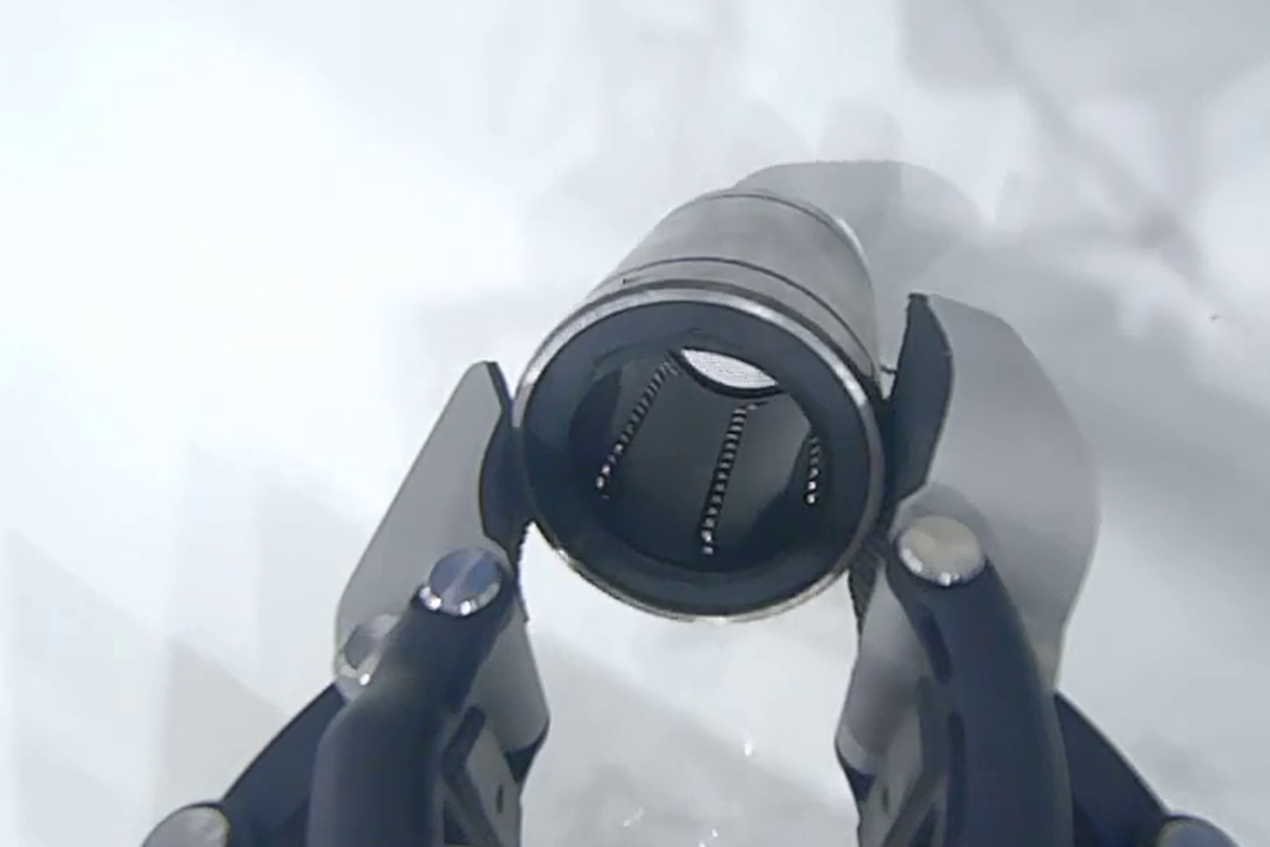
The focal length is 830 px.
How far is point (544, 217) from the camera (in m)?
0.20
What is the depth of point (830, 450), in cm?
10.3
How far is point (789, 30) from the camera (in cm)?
17.3
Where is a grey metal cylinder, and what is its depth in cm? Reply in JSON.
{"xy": [697, 422], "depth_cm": 13.1}
